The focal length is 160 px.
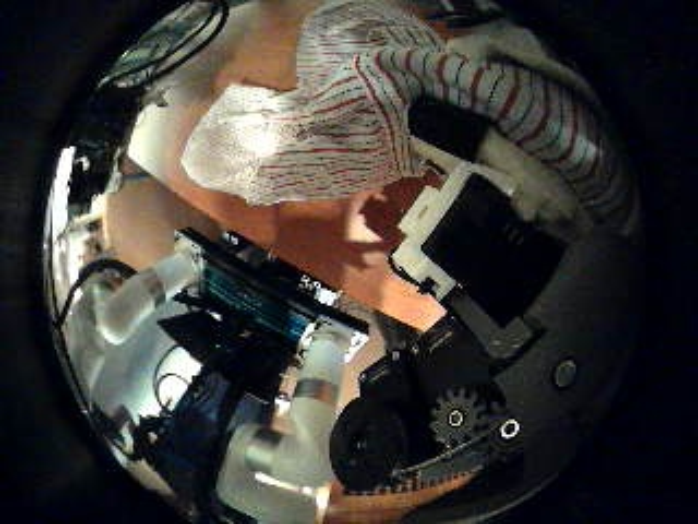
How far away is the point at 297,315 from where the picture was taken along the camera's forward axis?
0.373 metres

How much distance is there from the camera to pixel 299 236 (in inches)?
9.64

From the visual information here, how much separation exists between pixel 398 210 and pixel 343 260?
10.8 cm

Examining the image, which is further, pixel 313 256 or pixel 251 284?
pixel 251 284

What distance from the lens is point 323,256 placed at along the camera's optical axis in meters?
0.252

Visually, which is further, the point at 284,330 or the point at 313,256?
the point at 284,330

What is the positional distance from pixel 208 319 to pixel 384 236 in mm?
585

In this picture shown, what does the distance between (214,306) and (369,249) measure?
494 millimetres

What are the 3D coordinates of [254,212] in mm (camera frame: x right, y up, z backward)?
(-142, 72, -239)

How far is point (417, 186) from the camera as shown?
0.197 meters

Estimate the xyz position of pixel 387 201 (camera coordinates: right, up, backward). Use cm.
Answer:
(6.0, 7.5, -21.1)

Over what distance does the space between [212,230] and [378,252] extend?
4.569 feet

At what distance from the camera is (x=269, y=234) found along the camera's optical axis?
25.0 cm

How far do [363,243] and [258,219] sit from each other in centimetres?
16.9

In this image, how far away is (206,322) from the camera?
40.8 cm

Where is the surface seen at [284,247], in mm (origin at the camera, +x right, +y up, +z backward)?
(-93, 16, -255)

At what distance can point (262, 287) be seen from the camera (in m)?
0.359

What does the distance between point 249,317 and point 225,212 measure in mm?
297

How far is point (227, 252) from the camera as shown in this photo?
0.380 m

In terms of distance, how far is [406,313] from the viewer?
27.2 centimetres

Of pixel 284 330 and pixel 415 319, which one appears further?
pixel 284 330
